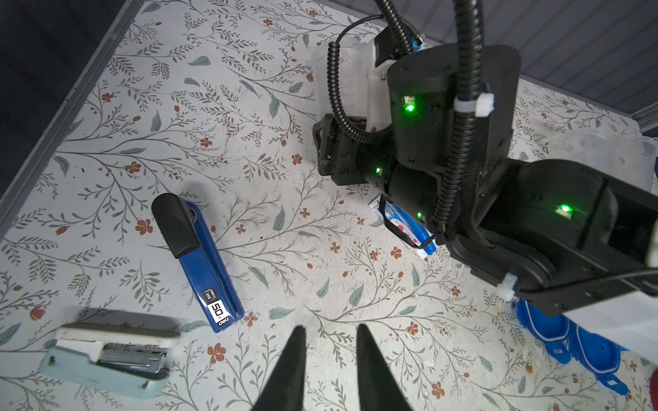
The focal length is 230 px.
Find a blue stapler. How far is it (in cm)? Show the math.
Position in the image: (179, 219)
Edges: (167, 193), (230, 324)
Span in the image = sqrt((230 - 167)^2 + (324 - 193)^2) = 145 px
Real span: about 14.4 cm
Distance from the camera = focal length * real span / span in the image = 230 * 14.4 / 145 = 22.8 cm
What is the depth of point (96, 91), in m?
0.308
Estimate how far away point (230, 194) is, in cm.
30.9
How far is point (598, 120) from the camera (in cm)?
54.7
